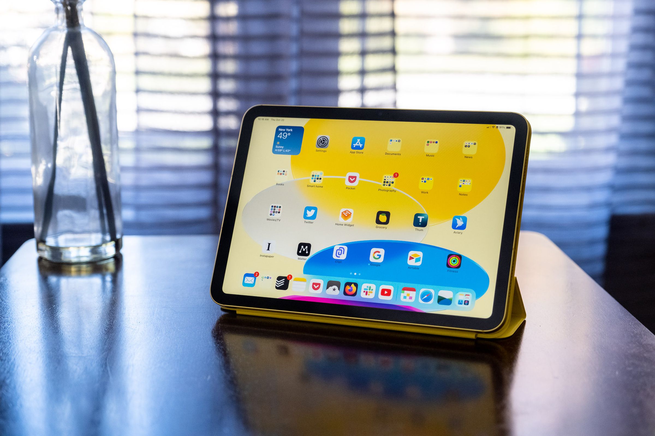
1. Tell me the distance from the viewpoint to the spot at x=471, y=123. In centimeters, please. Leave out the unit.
71.5
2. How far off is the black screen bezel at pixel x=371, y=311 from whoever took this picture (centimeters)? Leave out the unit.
68.1
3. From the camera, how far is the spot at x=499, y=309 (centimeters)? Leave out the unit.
66.0
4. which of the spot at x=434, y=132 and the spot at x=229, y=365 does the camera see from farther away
spot at x=434, y=132
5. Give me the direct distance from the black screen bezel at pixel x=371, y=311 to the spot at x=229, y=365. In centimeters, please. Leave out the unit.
12.5
